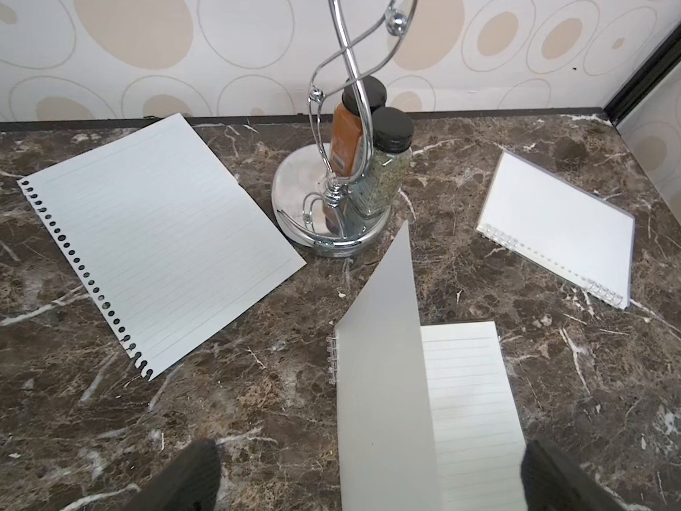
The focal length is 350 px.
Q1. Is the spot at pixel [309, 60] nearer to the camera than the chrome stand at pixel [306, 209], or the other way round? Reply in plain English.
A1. Of the chrome stand at pixel [306, 209] and the spot at pixel [309, 60], nearest the camera position is the chrome stand at pixel [306, 209].

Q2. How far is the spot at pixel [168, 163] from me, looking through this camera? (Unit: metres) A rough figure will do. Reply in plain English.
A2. From the lens, the spot at pixel [168, 163] is about 0.42m away.

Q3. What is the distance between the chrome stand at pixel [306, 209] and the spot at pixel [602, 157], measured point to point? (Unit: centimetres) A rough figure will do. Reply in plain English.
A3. The 3D distance between the chrome stand at pixel [306, 209] and the spot at pixel [602, 157] comes to 49cm.

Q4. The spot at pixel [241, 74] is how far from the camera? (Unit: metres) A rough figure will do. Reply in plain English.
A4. The spot at pixel [241, 74] sits 0.46m from the camera.

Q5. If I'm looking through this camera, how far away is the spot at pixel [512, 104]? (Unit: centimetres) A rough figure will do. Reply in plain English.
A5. The spot at pixel [512, 104] appears at a camera distance of 58cm.

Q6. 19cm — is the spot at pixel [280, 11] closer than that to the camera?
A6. No

